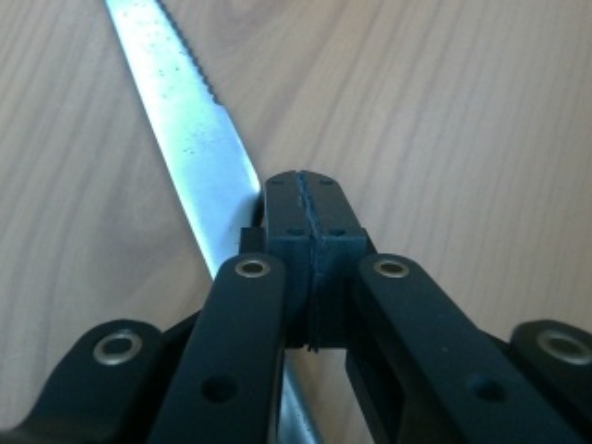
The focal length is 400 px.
Which of point 73,298 and point 385,315 is the camera farther from?
Answer:
Point 73,298
Depth to point 378,361, please.
Answer:
7.2 cm
Determine whether point 350,111 is positioned at a distance of less than 7 cm from the camera.
Answer:
No
What distance is point 502,84 from the camera at?
Answer:
12.6 cm
Estimate how far point 513,123 lies from point 385,315 in the physical scene.
Answer:
9.2 cm
